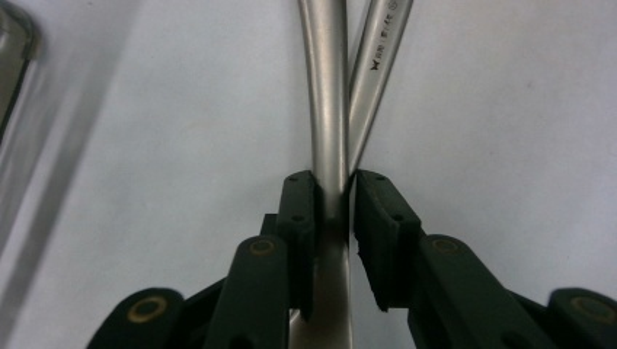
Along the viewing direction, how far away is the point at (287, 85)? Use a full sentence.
The camera is separated from the point at (287, 85) by 10.6 cm.
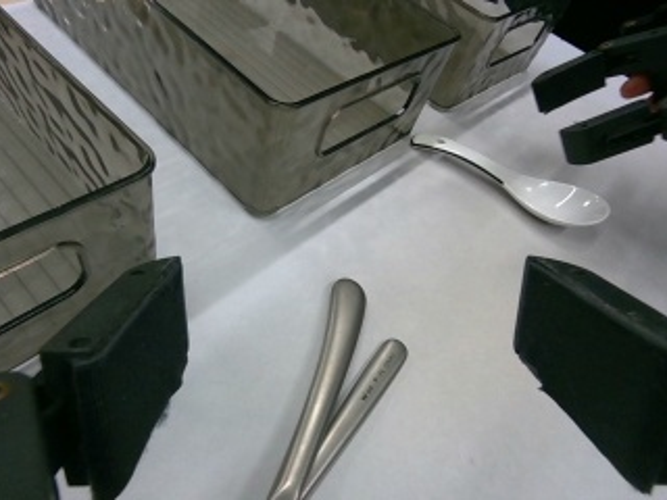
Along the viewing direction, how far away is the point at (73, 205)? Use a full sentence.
The camera is separated from the point at (73, 205) by 13.7 cm.
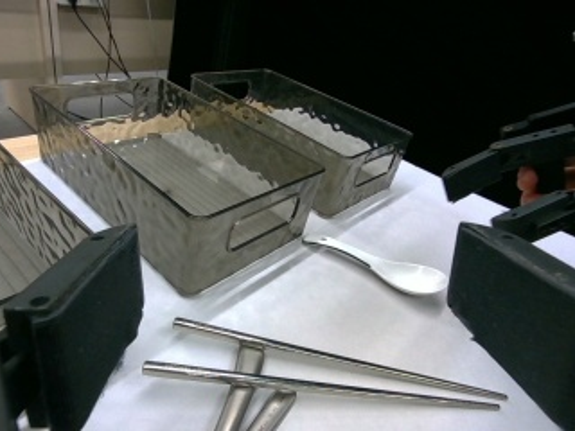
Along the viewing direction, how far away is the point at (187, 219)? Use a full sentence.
The camera is separated from the point at (187, 219) by 25.4 cm.
